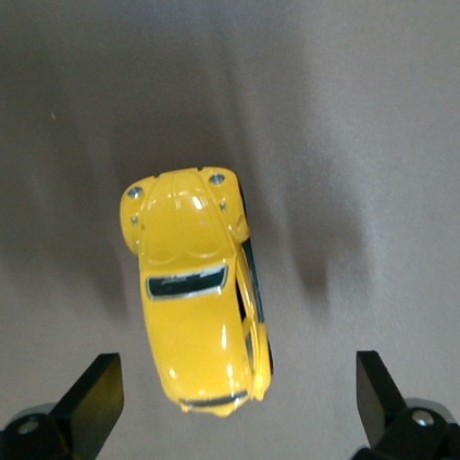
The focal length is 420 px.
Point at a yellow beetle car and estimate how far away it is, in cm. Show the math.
Position in the image: (184, 225)
Edge pixels: (173, 170), (222, 416)
Span in the image = sqrt((222 - 173)**2 + (416 - 170)**2) = 251 px
True span ~ 9.1 cm
Distance from the camera = focal length * true span / span in the image = 420 * 9.1 / 251 = 15.2 cm
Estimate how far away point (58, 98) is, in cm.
16.2
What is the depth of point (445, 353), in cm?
18.6
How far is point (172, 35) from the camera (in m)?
0.158
